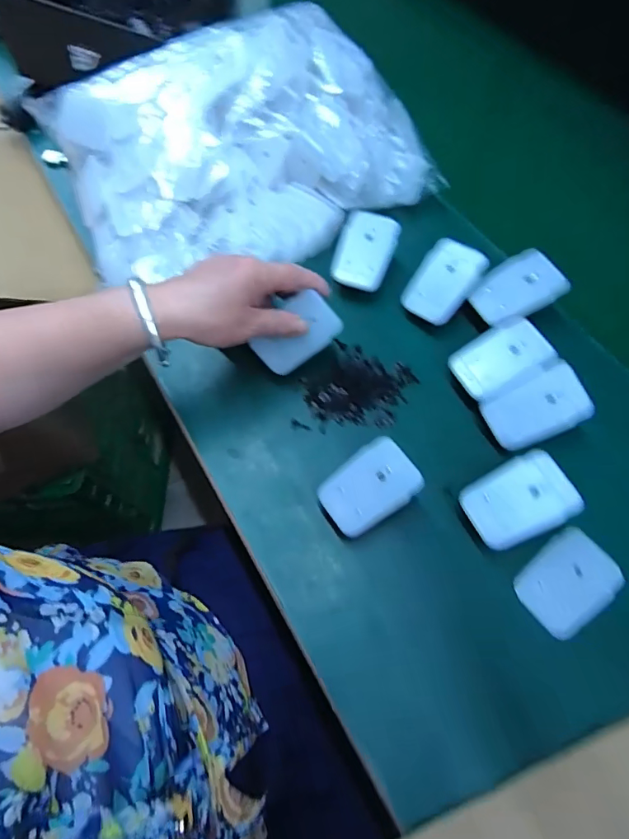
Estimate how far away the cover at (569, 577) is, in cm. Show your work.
Opposite edges: (604, 550), (535, 619)
Physical span ≈ 7.0 cm
Span in pixels = √((604 - 535)² + (619 - 550)²) = 98 px
Focal length ≈ 460 px
Depth = focal length · physical span / span in pixels = 460 · 7.0 / 98 = 32.9 cm
